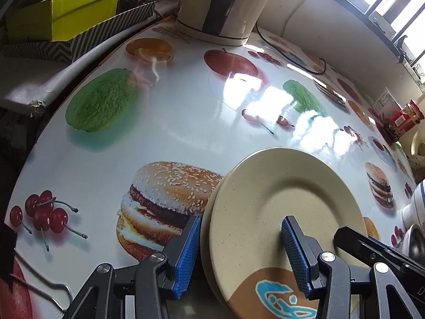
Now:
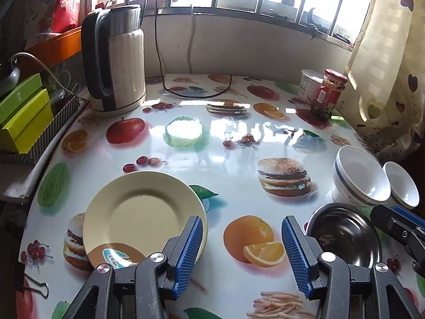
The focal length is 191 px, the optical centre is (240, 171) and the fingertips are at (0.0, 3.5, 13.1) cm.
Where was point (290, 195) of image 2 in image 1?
[384, 206]
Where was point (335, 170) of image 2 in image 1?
[412, 195]
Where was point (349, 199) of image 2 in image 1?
[422, 225]
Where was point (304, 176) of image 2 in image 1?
[389, 191]
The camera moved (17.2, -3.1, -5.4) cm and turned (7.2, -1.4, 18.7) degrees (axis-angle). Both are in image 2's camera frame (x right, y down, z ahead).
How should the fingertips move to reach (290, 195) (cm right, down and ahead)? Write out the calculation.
In image 1: (384, 206)
Lens distortion: too large to triangulate
Depth ~ 28.1 cm
Right of the camera ~ 7.7 cm
Down from the camera ~ 3.6 cm
From the fingertips = (right, down, depth) - fingertips = (7.7, 3.6, 28.1) - (0.0, 3.5, 13.1) = (7.7, 0.1, 15.0) cm
Between the fingers? no
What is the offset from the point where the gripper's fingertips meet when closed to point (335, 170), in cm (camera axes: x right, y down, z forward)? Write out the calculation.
In image 1: (412, 195)
Lens distortion: too large to triangulate
Depth ~ 25.5 cm
Right of the camera ~ 14.0 cm
Down from the camera ~ -0.2 cm
From the fingertips = (right, down, depth) - fingertips = (14.0, -0.2, 25.5) - (0.0, 3.5, 13.1) = (14.0, -3.7, 12.4) cm
Between the fingers? no
